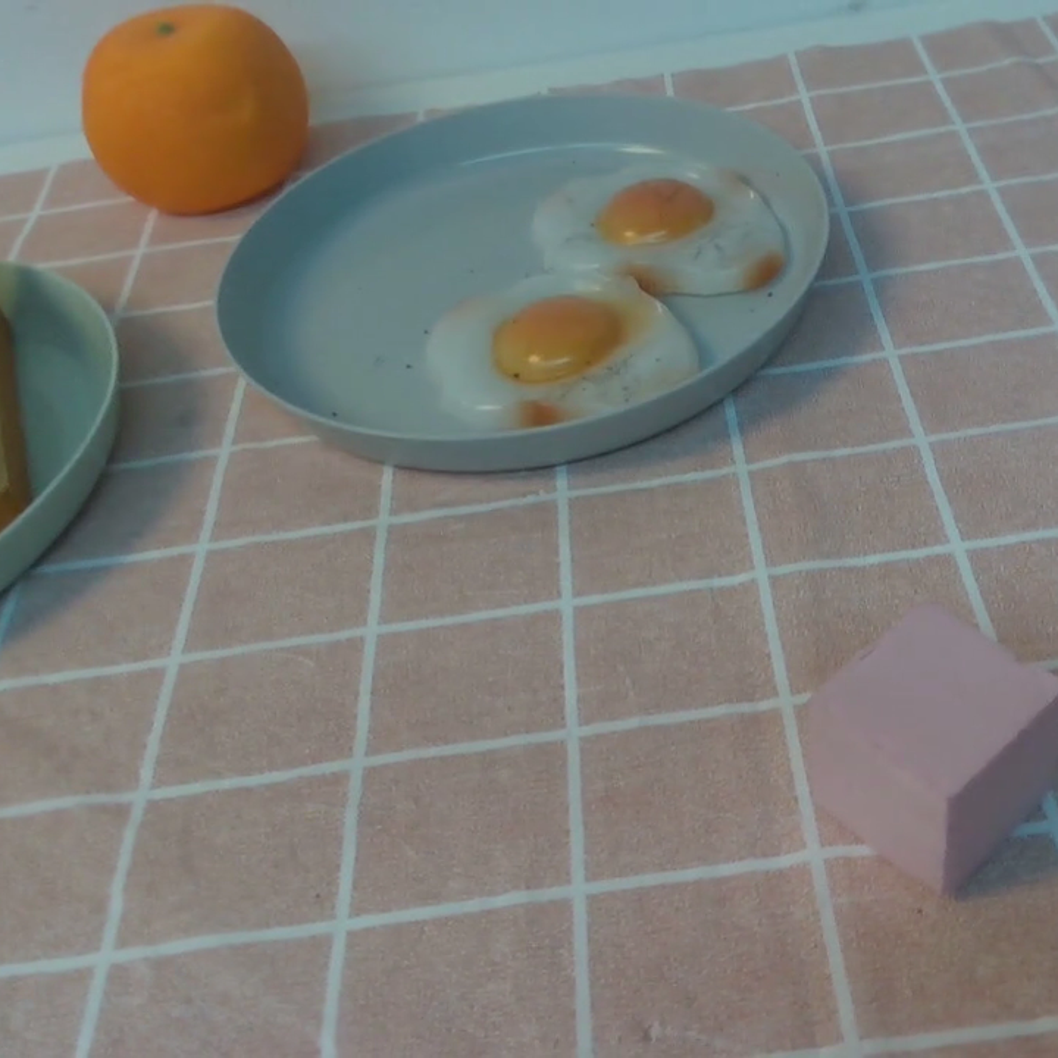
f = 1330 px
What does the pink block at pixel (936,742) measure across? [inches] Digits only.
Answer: 1.8
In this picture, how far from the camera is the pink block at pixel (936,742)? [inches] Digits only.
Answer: 9.4
